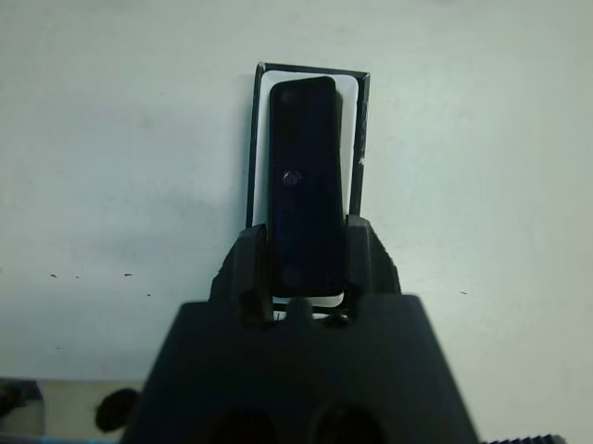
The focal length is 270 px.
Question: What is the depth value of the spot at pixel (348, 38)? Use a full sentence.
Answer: The depth of the spot at pixel (348, 38) is 14.0 centimetres.

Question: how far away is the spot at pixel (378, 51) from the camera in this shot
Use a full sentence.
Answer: Measured from the camera, the spot at pixel (378, 51) is 14.0 centimetres away.

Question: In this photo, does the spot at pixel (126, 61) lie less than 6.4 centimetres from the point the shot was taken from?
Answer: nope

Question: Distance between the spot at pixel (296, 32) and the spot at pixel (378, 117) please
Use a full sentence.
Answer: In the real scene, the spot at pixel (296, 32) and the spot at pixel (378, 117) are separated by 5.9 centimetres, point to point.

